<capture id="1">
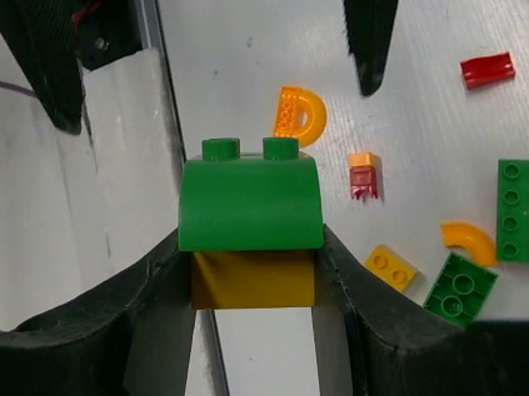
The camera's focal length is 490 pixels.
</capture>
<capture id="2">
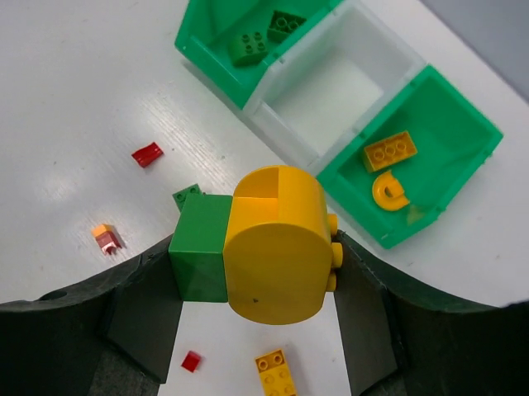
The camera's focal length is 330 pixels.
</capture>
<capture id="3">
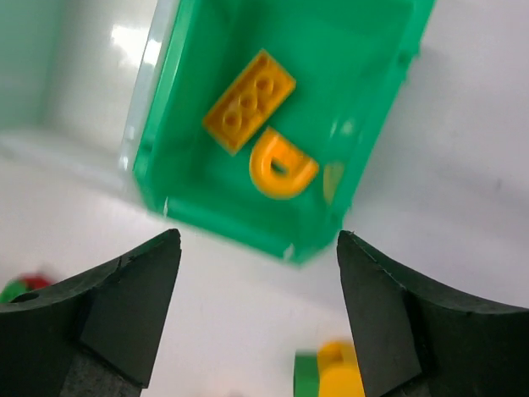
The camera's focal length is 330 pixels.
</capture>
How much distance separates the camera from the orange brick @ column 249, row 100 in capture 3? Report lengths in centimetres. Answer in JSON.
{"answer_cm": 23.0}
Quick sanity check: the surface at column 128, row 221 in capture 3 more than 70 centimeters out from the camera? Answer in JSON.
{"answer": false}
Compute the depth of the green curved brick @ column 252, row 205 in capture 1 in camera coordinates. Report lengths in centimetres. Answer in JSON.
{"answer_cm": 11.0}
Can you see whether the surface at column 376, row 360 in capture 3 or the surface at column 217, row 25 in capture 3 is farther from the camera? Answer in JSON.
{"answer": "surface at column 217, row 25 in capture 3"}
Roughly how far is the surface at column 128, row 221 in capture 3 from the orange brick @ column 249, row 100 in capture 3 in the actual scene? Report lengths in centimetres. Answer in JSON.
{"answer_cm": 14.5}
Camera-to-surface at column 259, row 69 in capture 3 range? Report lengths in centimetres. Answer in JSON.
{"answer_cm": 22.4}
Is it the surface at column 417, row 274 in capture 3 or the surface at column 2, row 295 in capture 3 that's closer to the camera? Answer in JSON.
{"answer": "surface at column 417, row 274 in capture 3"}
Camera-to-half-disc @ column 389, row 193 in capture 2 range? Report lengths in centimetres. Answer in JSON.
{"answer_cm": 41.1}
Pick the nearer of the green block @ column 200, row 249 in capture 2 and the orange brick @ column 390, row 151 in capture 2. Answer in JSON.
{"answer": "green block"}
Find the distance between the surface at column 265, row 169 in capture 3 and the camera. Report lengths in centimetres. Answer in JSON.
{"answer_cm": 25.0}
